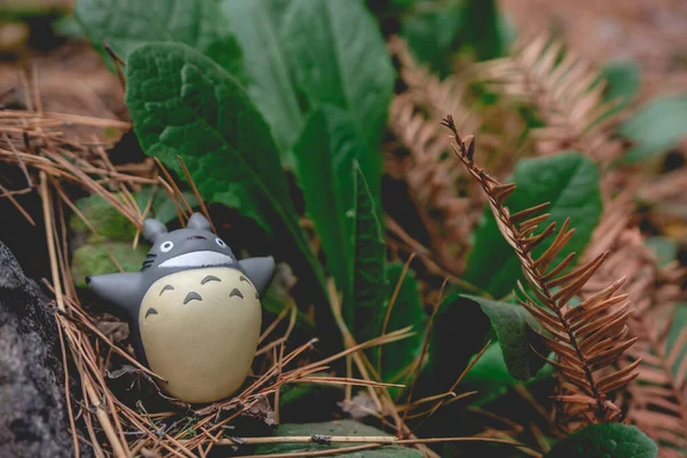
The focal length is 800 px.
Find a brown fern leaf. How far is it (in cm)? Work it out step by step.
Pixel: (552, 299)
Endpoints: (449, 116), (618, 418)
Size in the image = sqrt((618 - 449)^2 + (418 - 116)^2) = 346 px
Actual size: about 8.0 cm
Depth = focal length * actual size / size in the image = 800 * 8.0 / 346 = 18.5 cm
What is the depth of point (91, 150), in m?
0.234
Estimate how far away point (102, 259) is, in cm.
21.3
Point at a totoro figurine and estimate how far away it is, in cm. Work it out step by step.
Pixel: (191, 309)
Endpoints: (155, 220), (223, 396)
Size in the image = sqrt((223 - 155)^2 + (396 - 220)^2) = 189 px
Actual size: about 4.4 cm
Depth = focal length * actual size / size in the image = 800 * 4.4 / 189 = 18.6 cm
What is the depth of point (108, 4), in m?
0.230
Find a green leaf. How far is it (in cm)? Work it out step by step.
Pixel: (213, 137)
Endpoints: (137, 48), (325, 295)
Size in the image = sqrt((325 - 137)^2 + (295 - 48)^2) = 310 px
Actual size: about 8.5 cm
Depth = focal length * actual size / size in the image = 800 * 8.5 / 310 = 21.9 cm
